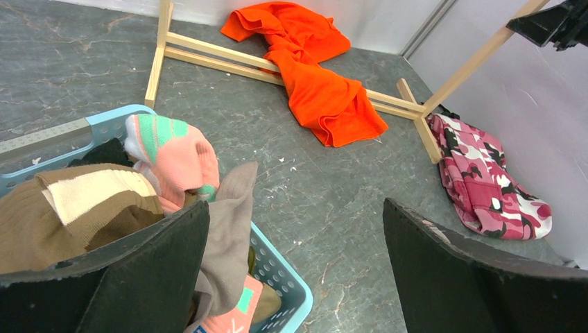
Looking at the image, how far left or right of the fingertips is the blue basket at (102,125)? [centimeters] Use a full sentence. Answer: Compared with the fingertips, the blue basket at (102,125) sits off to the side by 20.4 centimeters to the left.
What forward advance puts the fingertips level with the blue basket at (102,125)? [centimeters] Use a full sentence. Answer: The remaining forward travel before the fingers are even with the blue basket at (102,125) is 15.6 centimeters.
